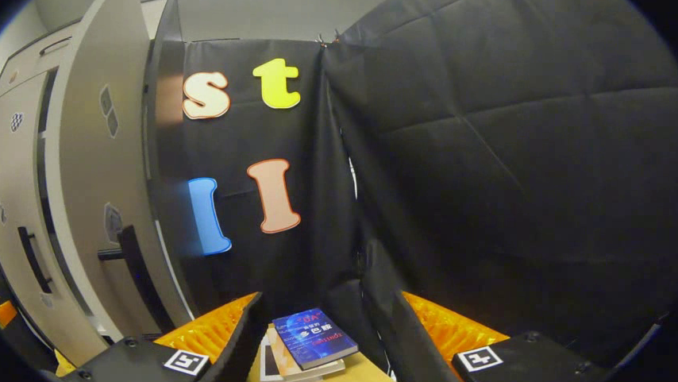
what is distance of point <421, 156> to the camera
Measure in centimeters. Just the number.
69.5
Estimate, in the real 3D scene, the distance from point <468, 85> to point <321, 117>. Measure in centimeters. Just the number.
67.5
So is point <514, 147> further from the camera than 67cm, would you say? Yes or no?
no
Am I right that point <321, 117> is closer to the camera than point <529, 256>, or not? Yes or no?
no
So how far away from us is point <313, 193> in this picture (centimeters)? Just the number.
104.4
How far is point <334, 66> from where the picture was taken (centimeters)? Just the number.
101.2
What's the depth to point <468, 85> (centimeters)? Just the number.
51.6
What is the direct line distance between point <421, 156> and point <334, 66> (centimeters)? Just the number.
65.4
